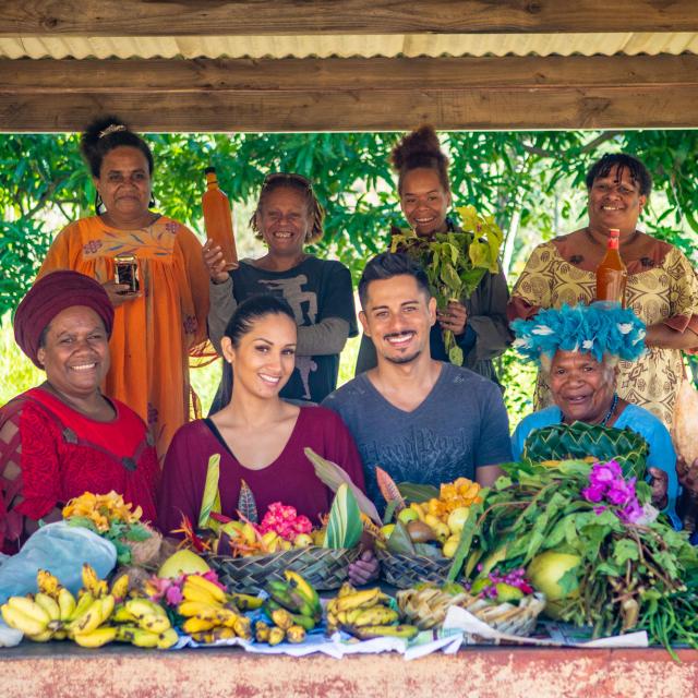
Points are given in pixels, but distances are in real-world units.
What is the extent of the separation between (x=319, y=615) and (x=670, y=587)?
969mm

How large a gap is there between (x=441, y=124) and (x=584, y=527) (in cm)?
353

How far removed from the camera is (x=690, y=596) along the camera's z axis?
10.2 feet

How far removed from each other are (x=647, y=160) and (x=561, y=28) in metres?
3.24

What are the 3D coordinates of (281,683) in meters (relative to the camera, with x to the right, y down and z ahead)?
(-0.18, 0.88, 2.95)

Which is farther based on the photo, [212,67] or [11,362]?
[11,362]

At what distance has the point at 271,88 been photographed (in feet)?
20.1

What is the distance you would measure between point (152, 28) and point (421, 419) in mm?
1964

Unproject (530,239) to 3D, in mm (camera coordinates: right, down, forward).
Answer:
(3401, -2053, 20969)

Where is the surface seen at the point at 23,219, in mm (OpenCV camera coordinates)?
(-2328, -924, 8008)

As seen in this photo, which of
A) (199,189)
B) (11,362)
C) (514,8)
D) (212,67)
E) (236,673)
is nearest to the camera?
(236,673)

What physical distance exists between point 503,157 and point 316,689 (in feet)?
19.8

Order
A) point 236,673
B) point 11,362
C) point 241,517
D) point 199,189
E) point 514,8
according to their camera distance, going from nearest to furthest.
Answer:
1. point 236,673
2. point 241,517
3. point 514,8
4. point 199,189
5. point 11,362

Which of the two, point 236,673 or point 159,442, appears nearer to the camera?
point 236,673

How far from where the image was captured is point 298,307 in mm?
5293

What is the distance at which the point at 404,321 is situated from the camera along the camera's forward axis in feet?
14.4

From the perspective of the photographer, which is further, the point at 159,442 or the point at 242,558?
the point at 159,442

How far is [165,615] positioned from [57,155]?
19.3 ft

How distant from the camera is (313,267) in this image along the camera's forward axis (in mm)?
5383

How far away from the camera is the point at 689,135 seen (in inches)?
298

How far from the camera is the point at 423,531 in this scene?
11.6 feet

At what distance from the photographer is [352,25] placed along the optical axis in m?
4.68

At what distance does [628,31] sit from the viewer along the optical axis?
475 cm
